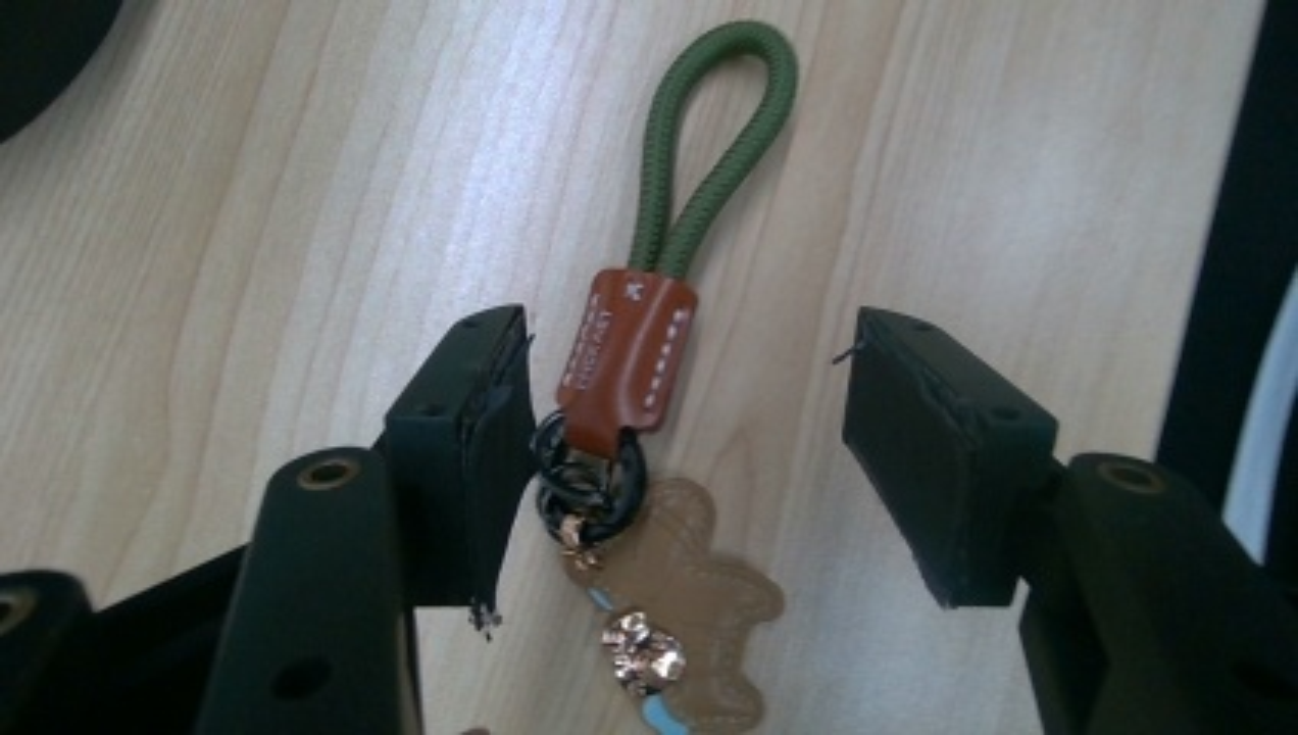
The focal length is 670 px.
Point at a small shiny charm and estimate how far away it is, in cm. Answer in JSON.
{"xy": [647, 650], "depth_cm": 14.9}
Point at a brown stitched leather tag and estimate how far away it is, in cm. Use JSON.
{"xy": [629, 347], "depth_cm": 13.9}
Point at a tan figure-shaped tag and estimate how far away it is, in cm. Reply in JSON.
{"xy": [699, 595], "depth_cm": 14.9}
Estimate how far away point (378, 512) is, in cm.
6.8
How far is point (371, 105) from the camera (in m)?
0.15
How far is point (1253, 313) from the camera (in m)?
0.16
